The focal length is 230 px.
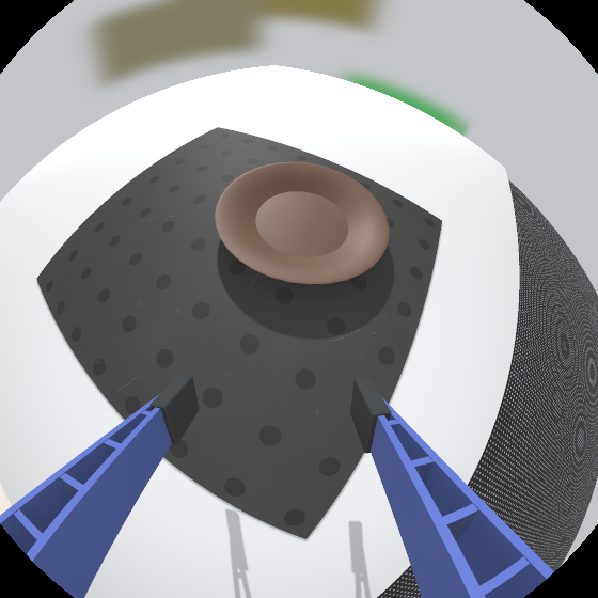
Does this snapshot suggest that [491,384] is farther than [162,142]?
No

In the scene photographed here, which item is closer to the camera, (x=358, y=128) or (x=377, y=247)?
(x=377, y=247)

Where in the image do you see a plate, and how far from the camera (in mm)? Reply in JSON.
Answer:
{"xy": [302, 223], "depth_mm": 185}

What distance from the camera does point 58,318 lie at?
12.5cm

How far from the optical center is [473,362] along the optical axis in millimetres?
154

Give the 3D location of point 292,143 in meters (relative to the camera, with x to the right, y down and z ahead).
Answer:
(-0.009, -0.205, 0.260)

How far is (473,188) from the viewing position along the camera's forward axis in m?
0.293

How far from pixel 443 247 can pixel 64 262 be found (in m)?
0.393

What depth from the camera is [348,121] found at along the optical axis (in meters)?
0.329

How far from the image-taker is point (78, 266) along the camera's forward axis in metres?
0.148

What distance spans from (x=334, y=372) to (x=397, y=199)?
0.656 feet

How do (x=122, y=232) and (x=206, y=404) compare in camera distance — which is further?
(x=122, y=232)

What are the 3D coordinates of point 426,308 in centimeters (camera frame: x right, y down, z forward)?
(10.4, 0.7, 17.1)

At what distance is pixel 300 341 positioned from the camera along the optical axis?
14.6 cm

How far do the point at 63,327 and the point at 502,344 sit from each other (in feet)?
1.318

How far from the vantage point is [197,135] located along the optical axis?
0.853 ft

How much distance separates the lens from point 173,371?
5.01 inches

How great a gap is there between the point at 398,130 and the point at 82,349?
570 millimetres
